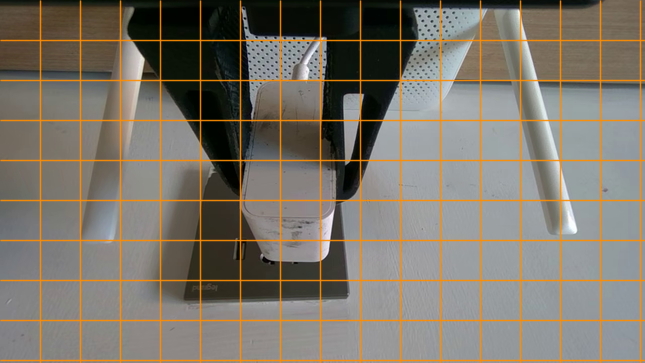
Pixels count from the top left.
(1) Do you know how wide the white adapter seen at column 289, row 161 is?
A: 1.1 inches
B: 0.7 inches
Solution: A
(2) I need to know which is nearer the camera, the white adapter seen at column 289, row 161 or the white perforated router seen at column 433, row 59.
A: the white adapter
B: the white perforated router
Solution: A
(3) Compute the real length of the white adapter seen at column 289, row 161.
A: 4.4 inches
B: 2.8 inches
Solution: B
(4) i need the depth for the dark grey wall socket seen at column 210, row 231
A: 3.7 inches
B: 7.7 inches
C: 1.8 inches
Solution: B
